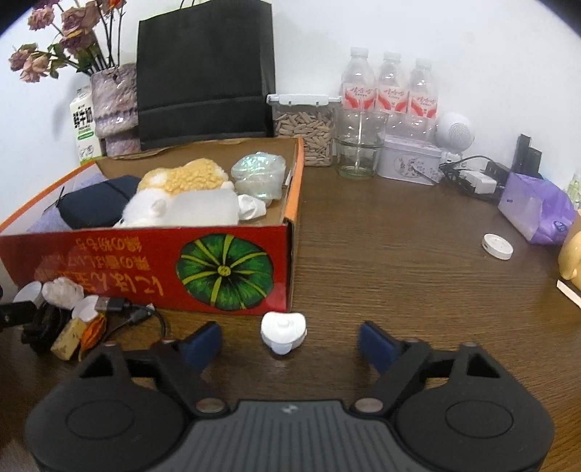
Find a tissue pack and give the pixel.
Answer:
[537,210]

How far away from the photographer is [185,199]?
220 millimetres

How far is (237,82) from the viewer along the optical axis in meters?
0.363

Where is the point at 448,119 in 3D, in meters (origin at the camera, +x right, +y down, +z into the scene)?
(0.297, -0.270, 0.394)

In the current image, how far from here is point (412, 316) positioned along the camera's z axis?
0.179 metres

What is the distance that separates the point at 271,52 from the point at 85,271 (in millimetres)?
467

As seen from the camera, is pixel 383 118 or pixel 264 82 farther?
pixel 383 118

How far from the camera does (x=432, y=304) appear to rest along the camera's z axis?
18.7 cm

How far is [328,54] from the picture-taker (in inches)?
15.89

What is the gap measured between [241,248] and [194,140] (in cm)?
38.7

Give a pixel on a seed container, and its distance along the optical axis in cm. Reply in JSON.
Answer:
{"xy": [304, 126], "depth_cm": 40.2}

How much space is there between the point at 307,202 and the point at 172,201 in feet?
0.547

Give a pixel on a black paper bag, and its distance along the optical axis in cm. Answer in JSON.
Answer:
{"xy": [205, 72], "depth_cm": 35.7}

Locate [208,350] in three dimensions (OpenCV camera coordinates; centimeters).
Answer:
(-3.8, 4.1, 11.7)

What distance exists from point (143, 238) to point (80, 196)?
0.163m

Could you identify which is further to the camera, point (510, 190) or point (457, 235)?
point (510, 190)

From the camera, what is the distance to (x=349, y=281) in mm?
209

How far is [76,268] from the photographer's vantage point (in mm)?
159

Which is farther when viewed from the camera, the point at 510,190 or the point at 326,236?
the point at 510,190

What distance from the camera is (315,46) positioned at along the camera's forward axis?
39.7cm
